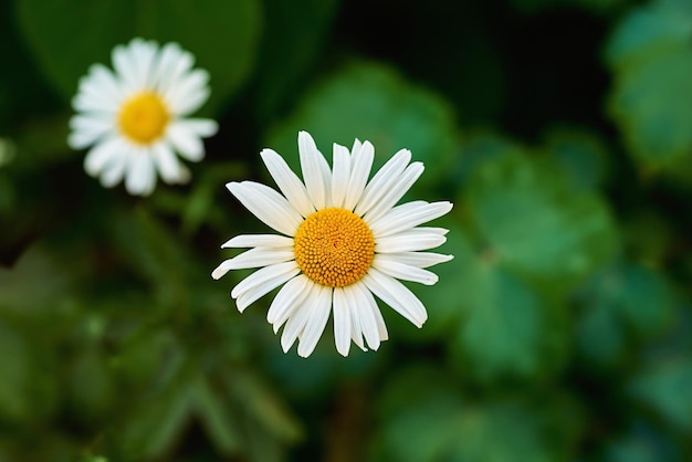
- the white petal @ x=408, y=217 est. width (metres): 0.004
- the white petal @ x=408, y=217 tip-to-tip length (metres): 0.015
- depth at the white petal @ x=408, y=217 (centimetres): 21.8
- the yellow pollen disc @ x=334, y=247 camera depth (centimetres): 21.7
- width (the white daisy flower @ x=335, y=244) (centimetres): 4.2
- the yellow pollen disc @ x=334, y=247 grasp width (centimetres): 1.4
